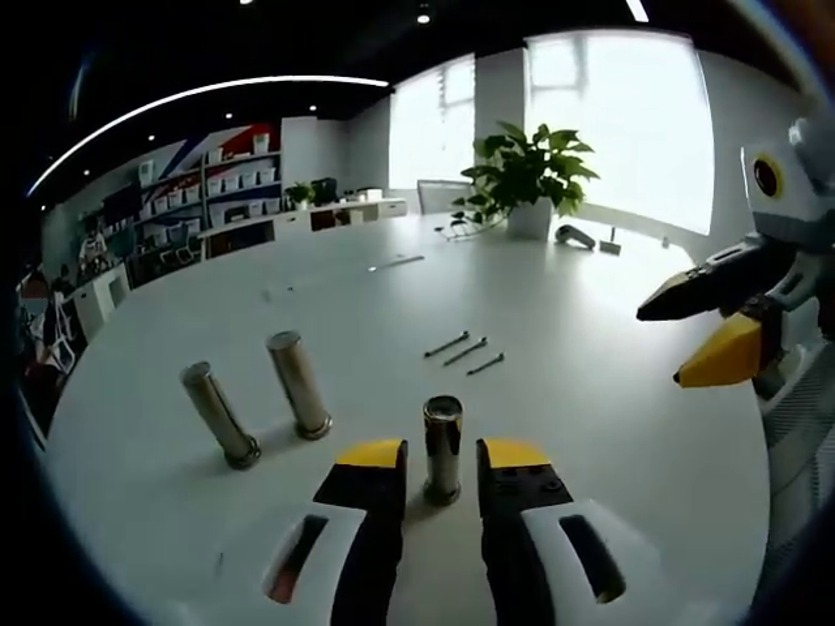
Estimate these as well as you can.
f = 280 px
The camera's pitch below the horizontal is 26°.
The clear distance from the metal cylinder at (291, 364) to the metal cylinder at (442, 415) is 0.07 m.
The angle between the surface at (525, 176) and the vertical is 27°.
